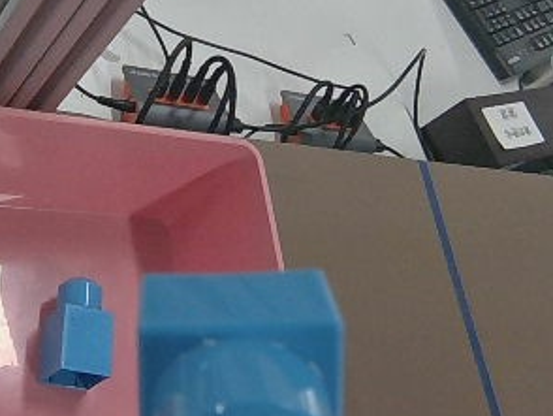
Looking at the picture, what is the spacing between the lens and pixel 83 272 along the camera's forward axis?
0.544m

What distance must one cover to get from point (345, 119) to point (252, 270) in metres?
0.307

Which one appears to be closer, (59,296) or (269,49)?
(59,296)

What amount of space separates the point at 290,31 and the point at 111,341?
0.517m

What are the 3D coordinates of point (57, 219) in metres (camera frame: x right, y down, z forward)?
(-0.139, 0.008, 0.547)

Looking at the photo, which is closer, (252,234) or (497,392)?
(252,234)

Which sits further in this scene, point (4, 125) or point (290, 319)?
point (4, 125)

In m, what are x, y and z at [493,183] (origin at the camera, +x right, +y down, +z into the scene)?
(0.200, -0.024, 0.840)

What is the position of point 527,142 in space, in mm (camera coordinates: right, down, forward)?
(268, -72, 975)

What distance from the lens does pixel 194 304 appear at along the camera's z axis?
167 millimetres

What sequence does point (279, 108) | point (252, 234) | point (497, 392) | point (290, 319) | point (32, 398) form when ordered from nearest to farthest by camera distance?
point (290, 319) → point (32, 398) → point (252, 234) → point (497, 392) → point (279, 108)

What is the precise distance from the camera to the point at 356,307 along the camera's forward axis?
671 mm

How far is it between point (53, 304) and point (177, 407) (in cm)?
39.2

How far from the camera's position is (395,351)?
67.7 centimetres

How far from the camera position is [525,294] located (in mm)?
797

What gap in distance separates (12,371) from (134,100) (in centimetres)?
30.1

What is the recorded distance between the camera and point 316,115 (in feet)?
2.766

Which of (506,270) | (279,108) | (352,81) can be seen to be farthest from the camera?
(352,81)

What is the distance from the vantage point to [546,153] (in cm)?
98.6

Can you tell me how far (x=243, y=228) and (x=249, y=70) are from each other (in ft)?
1.205

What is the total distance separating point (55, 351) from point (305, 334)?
351 mm

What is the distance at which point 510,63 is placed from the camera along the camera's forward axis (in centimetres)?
113.0

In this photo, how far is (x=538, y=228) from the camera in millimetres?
851
